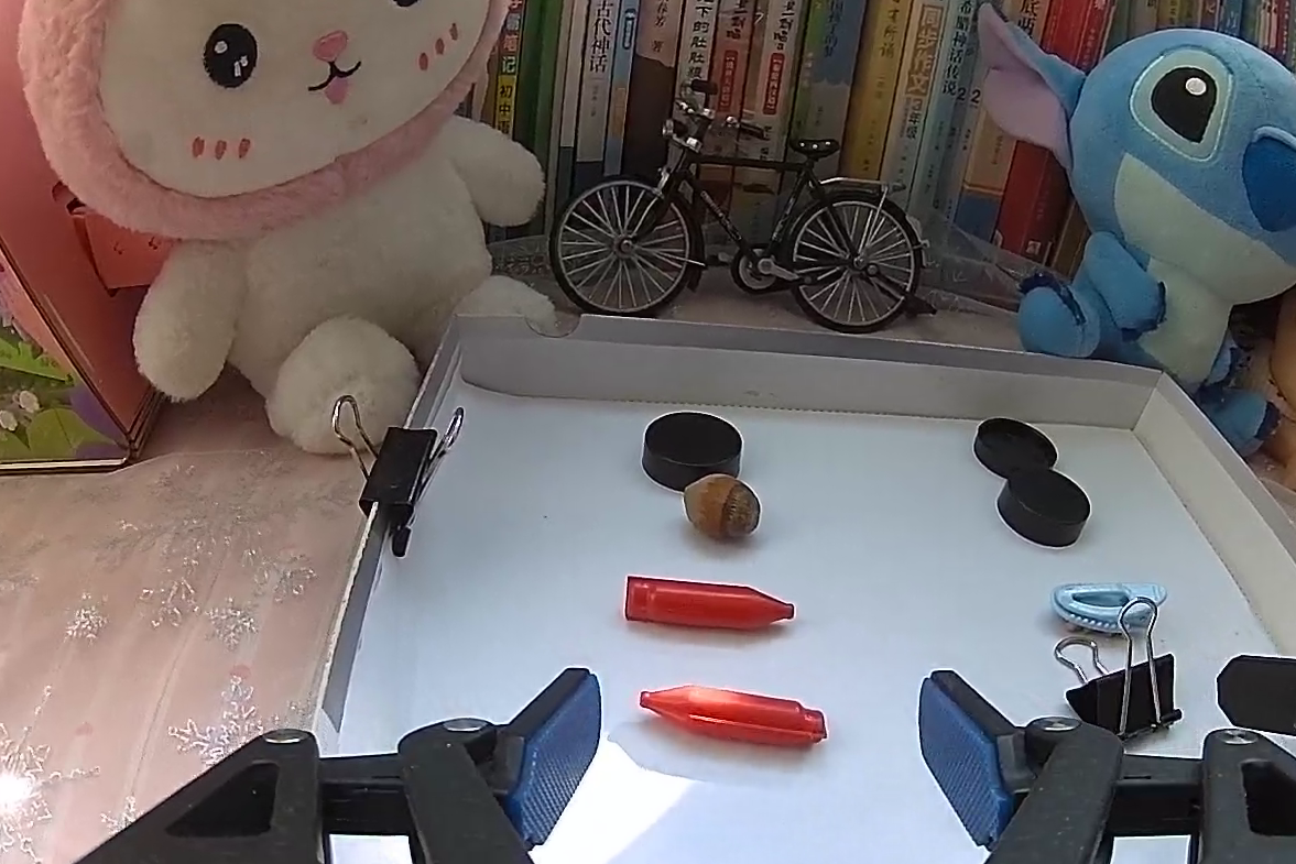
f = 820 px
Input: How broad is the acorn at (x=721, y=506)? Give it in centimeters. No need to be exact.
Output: 2
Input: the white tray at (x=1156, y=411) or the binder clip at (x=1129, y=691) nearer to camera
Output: binder clip
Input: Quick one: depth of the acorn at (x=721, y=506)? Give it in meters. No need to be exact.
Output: 0.25
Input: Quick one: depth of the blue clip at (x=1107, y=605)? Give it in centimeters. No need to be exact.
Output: 24
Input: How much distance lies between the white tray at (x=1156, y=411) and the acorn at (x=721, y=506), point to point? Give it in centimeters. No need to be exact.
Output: 21
